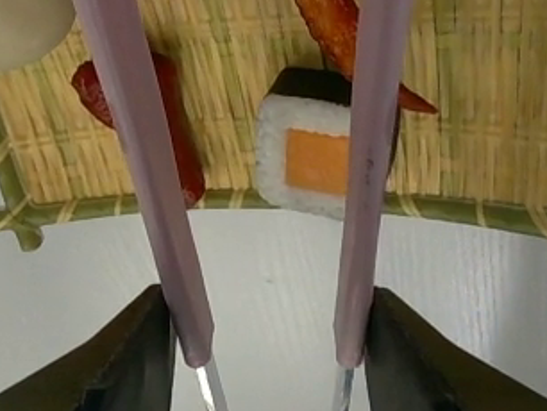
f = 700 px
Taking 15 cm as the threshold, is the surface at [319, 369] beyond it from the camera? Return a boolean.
True

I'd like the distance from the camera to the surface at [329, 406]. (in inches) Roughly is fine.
Approx. 14 in

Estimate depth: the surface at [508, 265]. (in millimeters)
Approx. 262 mm

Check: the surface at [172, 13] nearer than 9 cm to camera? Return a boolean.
False

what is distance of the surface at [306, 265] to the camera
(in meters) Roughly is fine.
Approx. 0.29 m

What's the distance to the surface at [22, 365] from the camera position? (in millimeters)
Approx. 399 mm

